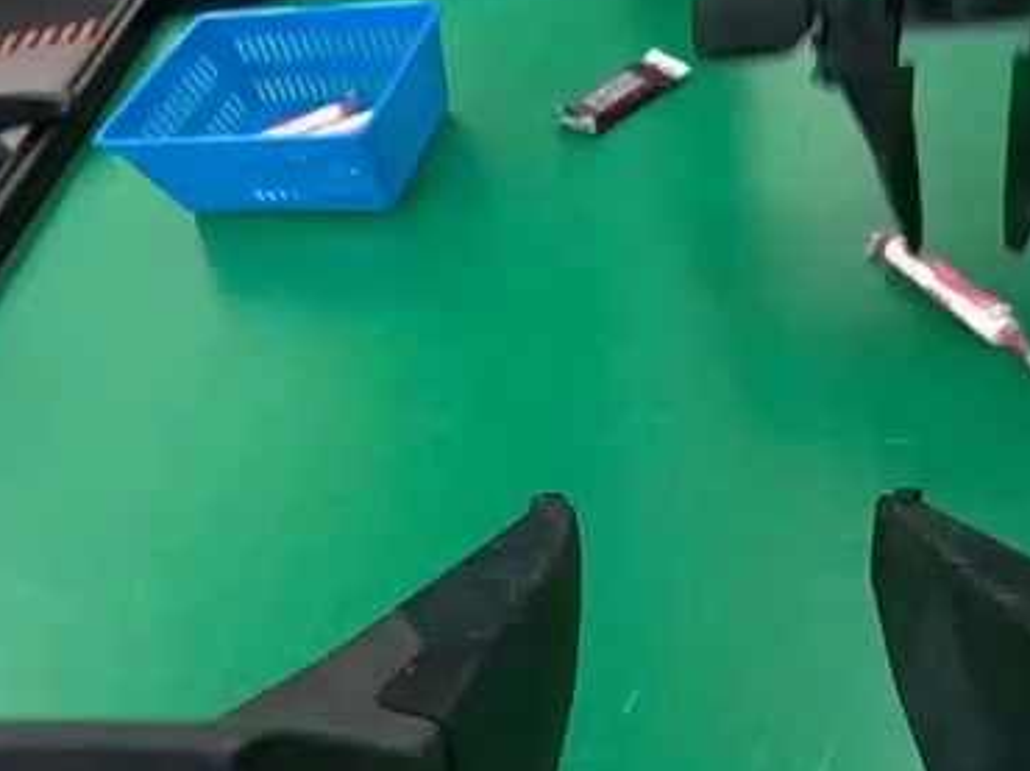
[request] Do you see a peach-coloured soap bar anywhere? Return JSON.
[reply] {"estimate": false}
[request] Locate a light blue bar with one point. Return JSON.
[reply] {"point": null}
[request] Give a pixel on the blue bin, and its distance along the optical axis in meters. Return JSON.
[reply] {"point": [279, 104], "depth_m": 0.515}
